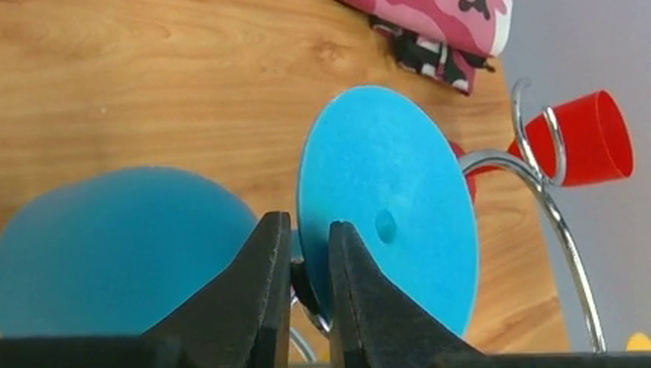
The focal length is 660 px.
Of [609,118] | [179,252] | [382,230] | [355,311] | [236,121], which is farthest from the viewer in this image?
[609,118]

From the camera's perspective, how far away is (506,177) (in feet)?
2.57

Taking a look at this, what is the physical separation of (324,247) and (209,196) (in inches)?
3.57

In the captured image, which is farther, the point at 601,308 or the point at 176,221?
the point at 601,308

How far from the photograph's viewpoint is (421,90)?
67.5 centimetres

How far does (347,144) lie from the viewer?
0.16 meters

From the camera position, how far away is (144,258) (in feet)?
0.68

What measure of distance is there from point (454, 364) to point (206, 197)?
196mm

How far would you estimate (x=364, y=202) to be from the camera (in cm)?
16.6

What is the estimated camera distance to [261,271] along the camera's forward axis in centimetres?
10.8

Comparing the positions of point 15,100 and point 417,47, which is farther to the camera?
point 417,47

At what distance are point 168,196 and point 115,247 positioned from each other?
0.97 inches

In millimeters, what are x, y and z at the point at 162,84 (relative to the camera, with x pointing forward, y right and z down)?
(425, -107, -66)

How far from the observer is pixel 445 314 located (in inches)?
7.14

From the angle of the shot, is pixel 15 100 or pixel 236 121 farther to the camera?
pixel 236 121

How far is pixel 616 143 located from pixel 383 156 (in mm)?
499

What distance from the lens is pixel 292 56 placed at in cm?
53.1

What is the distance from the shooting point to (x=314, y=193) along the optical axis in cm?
15.1

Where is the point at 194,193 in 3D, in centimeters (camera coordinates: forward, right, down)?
(22.6, -4.5, 0.3)

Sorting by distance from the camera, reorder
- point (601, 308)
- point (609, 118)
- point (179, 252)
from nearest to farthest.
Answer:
1. point (179, 252)
2. point (609, 118)
3. point (601, 308)

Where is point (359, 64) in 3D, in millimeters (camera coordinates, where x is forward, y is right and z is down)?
(601, 31, -111)

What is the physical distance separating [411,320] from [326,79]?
482mm

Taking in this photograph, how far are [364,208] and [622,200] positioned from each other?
30.10 inches
